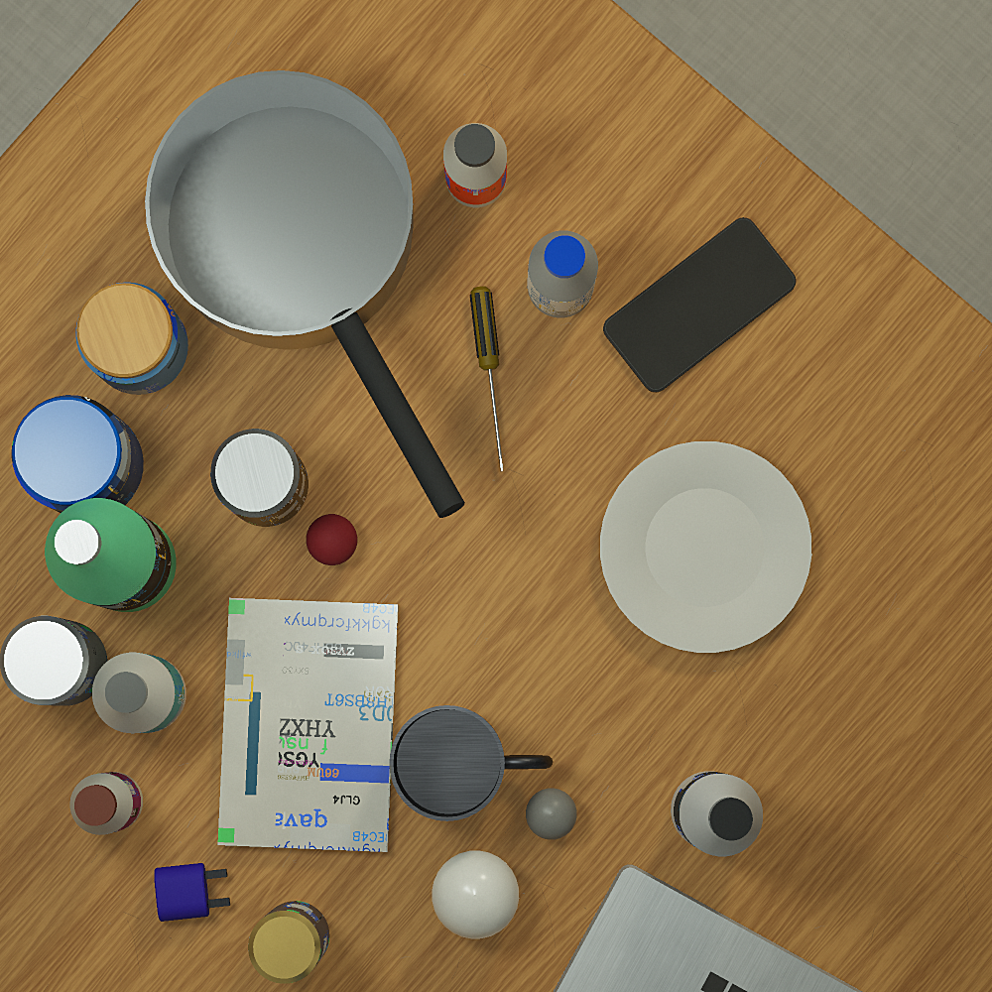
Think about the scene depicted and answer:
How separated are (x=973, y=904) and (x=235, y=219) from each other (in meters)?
0.780

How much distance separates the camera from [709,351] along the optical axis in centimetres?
248.7

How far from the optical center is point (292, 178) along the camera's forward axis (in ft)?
8.205

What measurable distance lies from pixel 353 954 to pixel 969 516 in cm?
58.5

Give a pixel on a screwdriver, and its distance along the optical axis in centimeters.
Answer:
[486, 344], 247.9 centimeters

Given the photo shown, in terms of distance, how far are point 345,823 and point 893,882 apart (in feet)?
1.392

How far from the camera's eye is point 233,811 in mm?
2457

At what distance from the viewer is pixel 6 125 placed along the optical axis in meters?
3.444

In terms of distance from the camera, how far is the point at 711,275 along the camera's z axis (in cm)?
249.1

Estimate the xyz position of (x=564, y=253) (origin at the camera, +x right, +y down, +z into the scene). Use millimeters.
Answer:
(50, -178, 2342)

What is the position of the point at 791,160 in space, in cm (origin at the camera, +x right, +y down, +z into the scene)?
(23.1, -26.3, 250.6)

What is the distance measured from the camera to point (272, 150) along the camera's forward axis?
8.210ft

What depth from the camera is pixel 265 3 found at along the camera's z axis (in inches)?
99.00

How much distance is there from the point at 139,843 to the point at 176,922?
67 mm

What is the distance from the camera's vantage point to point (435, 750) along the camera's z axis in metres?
2.470
